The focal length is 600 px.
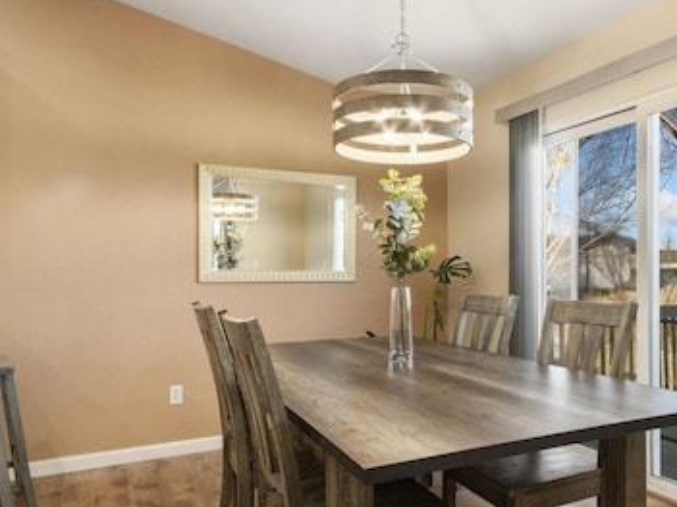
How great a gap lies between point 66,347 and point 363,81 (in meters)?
2.57

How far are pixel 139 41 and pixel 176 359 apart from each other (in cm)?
196

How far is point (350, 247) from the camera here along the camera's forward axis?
4.37 meters

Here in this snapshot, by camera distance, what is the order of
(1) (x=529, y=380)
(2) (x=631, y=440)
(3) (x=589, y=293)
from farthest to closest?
(3) (x=589, y=293)
(1) (x=529, y=380)
(2) (x=631, y=440)

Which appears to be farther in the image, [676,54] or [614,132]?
[614,132]

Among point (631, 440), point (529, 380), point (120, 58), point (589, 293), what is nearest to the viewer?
point (631, 440)

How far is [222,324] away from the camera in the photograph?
1.94 m

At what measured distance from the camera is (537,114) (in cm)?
359

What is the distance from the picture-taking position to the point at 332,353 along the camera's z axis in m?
2.71

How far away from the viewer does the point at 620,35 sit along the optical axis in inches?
118

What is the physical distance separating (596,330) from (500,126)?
84.7 inches

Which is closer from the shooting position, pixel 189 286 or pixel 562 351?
pixel 562 351

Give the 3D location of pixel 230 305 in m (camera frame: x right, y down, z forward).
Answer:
(-0.69, 0.35, 4.08)

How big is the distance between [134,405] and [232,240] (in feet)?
3.90

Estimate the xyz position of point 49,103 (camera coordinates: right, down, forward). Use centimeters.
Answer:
(-160, -83, 377)

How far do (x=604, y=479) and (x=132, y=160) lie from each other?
325cm

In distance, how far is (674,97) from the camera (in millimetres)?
2726

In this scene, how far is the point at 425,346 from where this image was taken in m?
2.96

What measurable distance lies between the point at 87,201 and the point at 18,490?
1620 mm

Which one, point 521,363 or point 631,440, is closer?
point 631,440

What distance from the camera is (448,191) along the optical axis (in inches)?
185

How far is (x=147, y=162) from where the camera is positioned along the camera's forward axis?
155 inches

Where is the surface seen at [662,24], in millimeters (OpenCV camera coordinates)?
(1556, -1101, 2767)
